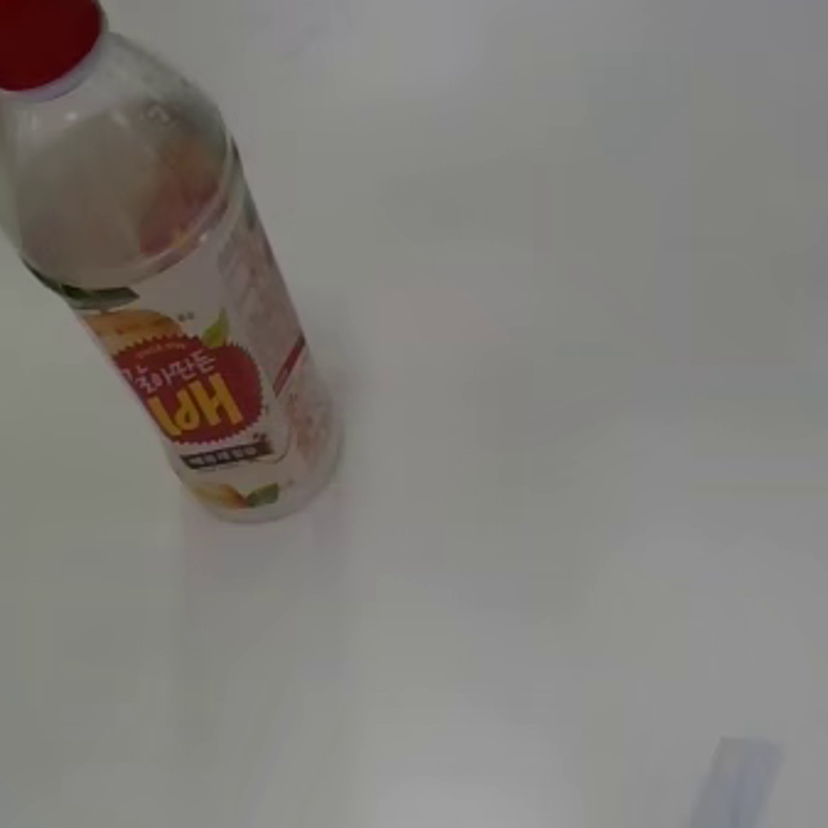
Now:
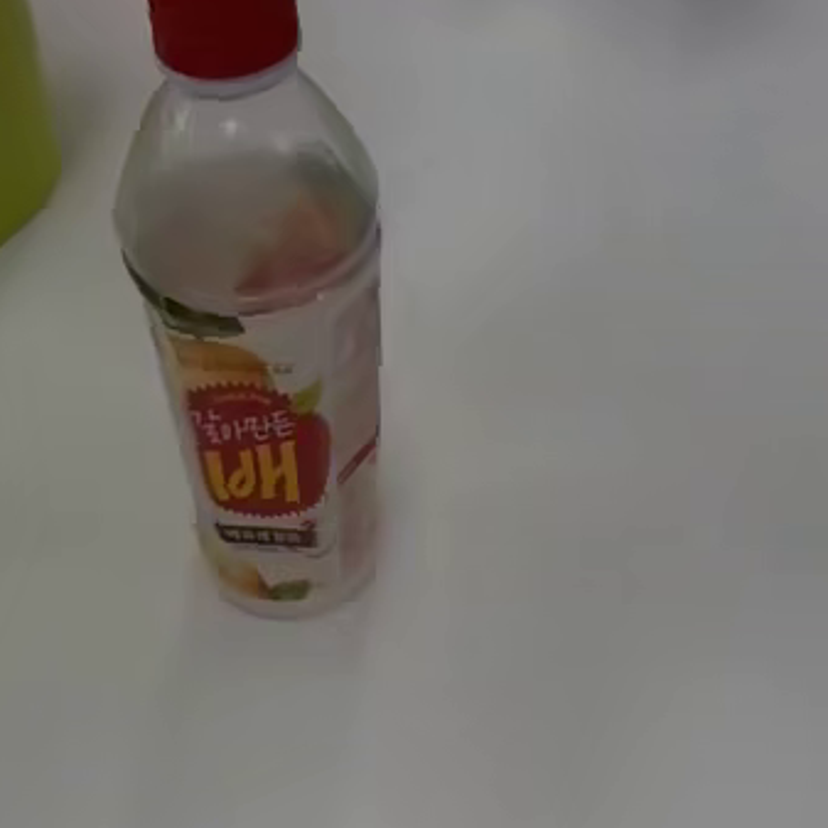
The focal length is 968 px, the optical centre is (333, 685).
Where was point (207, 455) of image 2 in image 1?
[150, 402]
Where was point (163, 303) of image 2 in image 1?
[63, 290]
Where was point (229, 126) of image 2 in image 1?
[71, 117]
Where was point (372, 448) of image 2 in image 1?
[301, 350]
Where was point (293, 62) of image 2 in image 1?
[106, 40]
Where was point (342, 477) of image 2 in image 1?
[278, 387]
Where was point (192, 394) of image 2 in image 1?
[116, 356]
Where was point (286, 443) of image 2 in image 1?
[213, 376]
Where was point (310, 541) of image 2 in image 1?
[266, 450]
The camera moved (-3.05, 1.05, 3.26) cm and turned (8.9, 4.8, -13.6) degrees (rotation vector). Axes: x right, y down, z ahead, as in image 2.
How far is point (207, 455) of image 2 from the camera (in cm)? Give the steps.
Match in image 1: (150, 402)
Lens distortion: small
Without the rotation = (150, 402) rotated by (-8.9, -4.8, 13.6) degrees = (127, 511)
Shift in x = 127 - 207 = -80 px
Pixels from centre = 127 - 333 = -206 px
Depth = (focal length * move right - pixels from centre * move ahead) / shift = (968 * (-3.05) - (-206) * 3.26) / (-80) = (-2952.4 - (-671.56)) / (-80) = -2280.84 / (-80) = 28.5 cm
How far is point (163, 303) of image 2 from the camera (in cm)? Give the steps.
Match in image 1: (63, 290)
Lens distortion: small
Without the rotation = (63, 290) rotated by (-8.9, -4.8, 13.6) degrees = (72, 389)
Shift in x = 72 - 163 = -91 px
Pixels from centre = 72 - 333 = -261 px
Depth = (focal length * move right - pixels from centre * move ahead) / shift = (968 * (-3.05) - (-261) * 3.26) / (-91) = (-2952.4 - (-850.86)) / (-91) = -2101.54 / (-91) = 23.1 cm
